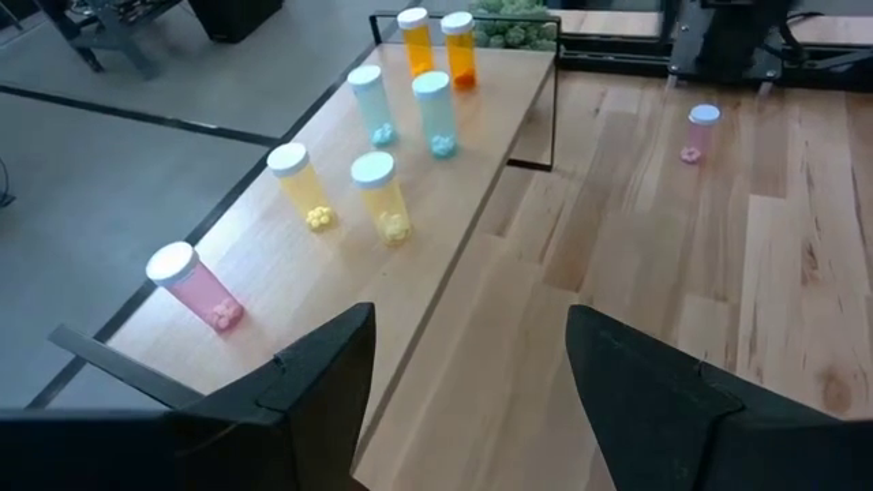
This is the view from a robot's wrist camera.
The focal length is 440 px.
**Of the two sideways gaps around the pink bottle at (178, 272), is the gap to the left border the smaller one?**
yes

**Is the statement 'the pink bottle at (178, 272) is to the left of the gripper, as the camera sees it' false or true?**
true

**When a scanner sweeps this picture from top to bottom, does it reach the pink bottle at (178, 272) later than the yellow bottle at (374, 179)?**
yes

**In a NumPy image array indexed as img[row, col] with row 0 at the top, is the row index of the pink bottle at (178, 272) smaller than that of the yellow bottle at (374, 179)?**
no

